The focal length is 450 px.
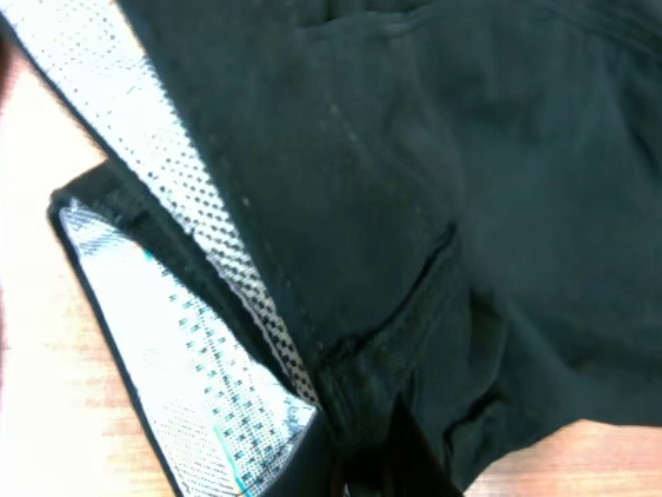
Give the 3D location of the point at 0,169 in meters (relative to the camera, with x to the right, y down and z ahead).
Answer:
(-0.135, -0.033, 0.194)

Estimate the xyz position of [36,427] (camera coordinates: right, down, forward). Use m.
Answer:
(-0.127, 0.078, 0.203)

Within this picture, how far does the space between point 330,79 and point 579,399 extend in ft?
0.811

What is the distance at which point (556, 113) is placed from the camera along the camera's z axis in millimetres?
263

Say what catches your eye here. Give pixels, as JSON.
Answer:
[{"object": "black fabric", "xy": [370, 370]}]

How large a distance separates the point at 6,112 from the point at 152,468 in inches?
6.64

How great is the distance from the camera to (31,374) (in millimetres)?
202

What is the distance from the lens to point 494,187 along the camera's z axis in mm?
257

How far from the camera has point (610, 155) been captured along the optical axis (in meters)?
0.279

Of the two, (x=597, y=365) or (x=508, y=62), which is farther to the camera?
(x=597, y=365)

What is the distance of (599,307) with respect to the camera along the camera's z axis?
280mm

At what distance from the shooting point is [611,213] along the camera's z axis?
0.283 meters

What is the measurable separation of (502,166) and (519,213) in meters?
0.031

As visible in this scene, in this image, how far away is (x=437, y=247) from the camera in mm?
239

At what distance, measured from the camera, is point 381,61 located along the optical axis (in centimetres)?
22.8

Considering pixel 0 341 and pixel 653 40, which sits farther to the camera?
pixel 653 40

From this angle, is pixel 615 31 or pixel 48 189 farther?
pixel 615 31

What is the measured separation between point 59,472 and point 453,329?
198 mm
